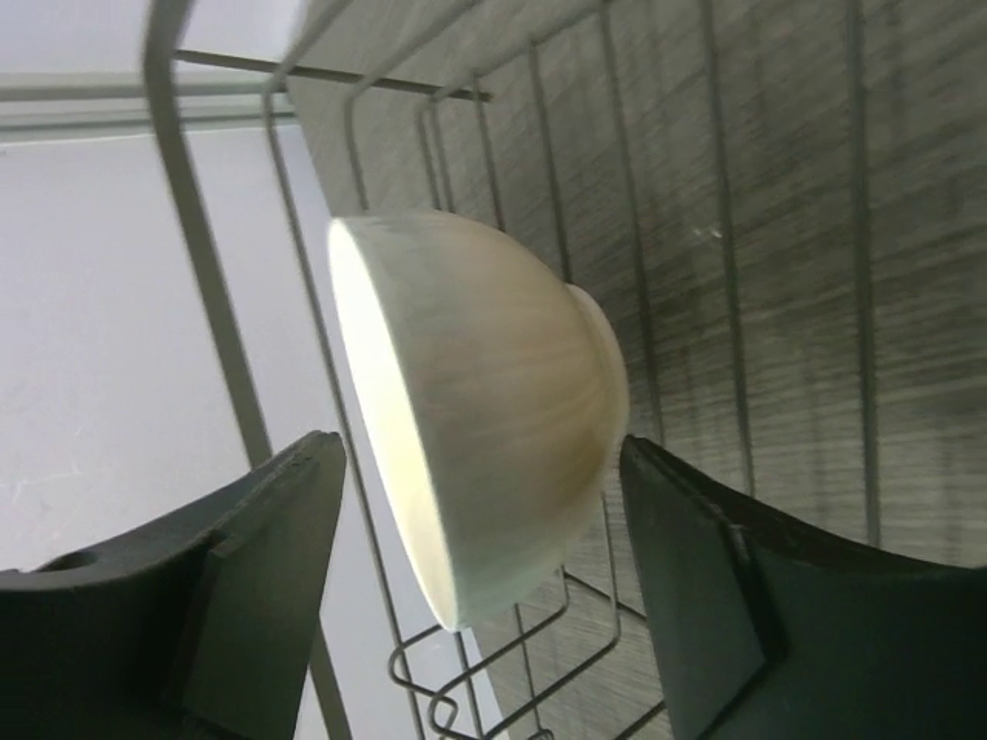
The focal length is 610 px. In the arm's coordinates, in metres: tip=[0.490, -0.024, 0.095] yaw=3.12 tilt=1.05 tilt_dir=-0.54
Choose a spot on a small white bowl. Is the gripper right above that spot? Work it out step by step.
Small white bowl: pixel (488, 366)
Where the gripper would land: (687, 375)
Gap right in the picture ≈ 0.010 m, after correcting for the viewing angle (in raw pixels, the point is left of the landing spot)
Gap up in the picture ≈ 0.027 m
Picture right, in the arm's axes = (cos(yaw), sin(yaw)) = (cos(3.12), sin(3.12)) = (-1.000, 0.022)
Picture up, in the arm's axes = (-sin(yaw), cos(yaw)) = (-0.022, -1.000)
Move = gap right × picture right + gap up × picture up = 0.010 × (-1.000, 0.022) + 0.027 × (-0.022, -1.000) = (-0.011, -0.027) m
Goal = tip + move = (0.490, -0.024) + (-0.011, -0.027) = (0.479, -0.051) m
Length of the move = √((-0.011)² + (-0.027)²) = 0.029 m
Lined up (within 0.02 m)? 0.029 ≥ 0.02, so no
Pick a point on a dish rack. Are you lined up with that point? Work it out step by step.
Dish rack: pixel (464, 91)
Where the gripper would land: (687, 375)
Gap right in the picture ≈ -0.124 m
Gap up in the picture ≈ 0.080 m
Picture right, in the arm's axes = (cos(yaw), sin(yaw)) = (cos(3.12), sin(3.12)) = (-1.000, 0.022)
Picture up, in the arm's axes = (-sin(yaw), cos(yaw)) = (-0.022, -1.000)
Move = gap right × picture right + gap up × picture up = -0.124 × (-1.000, 0.022) + 0.080 × (-0.022, -1.000) = (0.122, -0.083) m
Goal = tip + move = (0.490, -0.024) + (0.122, -0.083) = (0.612, -0.107) m
Length of the move = √(0.122² + (-0.083)²) = 0.148 m
Lined up (within 0.02 m)? 0.148 ≥ 0.02, so no
